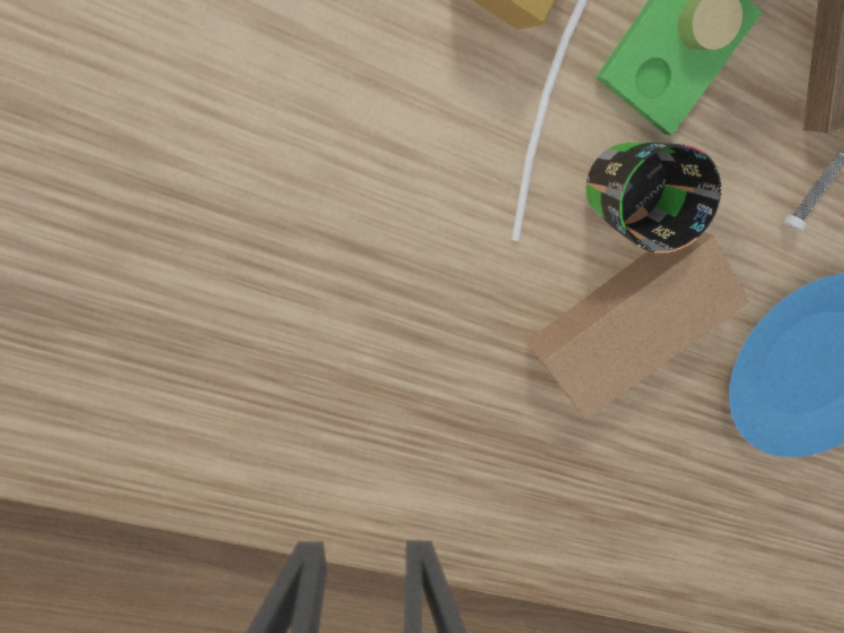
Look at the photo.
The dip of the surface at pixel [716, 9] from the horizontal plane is 0 deg.
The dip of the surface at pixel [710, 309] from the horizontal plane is 0 deg.
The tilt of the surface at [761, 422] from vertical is 75 deg.
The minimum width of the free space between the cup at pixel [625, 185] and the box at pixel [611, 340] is 1 in.
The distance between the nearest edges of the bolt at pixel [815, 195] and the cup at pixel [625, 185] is 4 in.
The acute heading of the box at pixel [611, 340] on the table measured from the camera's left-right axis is 37 deg.
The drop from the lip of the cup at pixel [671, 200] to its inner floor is 2 in.
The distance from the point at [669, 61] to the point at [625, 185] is 4 in.
